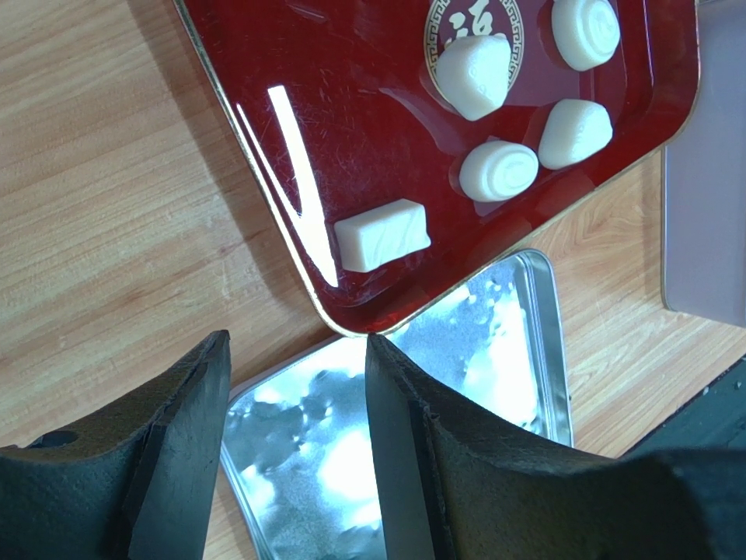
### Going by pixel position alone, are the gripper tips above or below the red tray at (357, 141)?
Below

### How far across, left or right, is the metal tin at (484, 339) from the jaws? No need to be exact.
Right 9 cm

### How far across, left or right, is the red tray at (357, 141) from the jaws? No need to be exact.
Right 2 cm

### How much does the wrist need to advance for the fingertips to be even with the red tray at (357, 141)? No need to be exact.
Approx. 9 cm

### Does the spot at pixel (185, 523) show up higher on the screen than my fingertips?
No

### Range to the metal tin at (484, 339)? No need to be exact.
Approx. 26 cm

